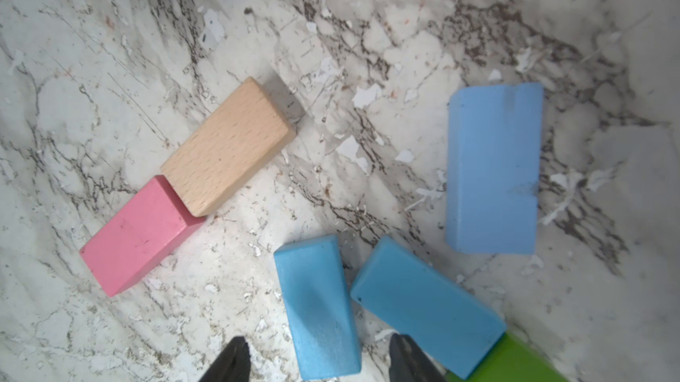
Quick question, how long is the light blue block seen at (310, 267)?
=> 6 centimetres
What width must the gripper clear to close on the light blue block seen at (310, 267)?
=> 3 centimetres
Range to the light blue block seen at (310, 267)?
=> 12 centimetres
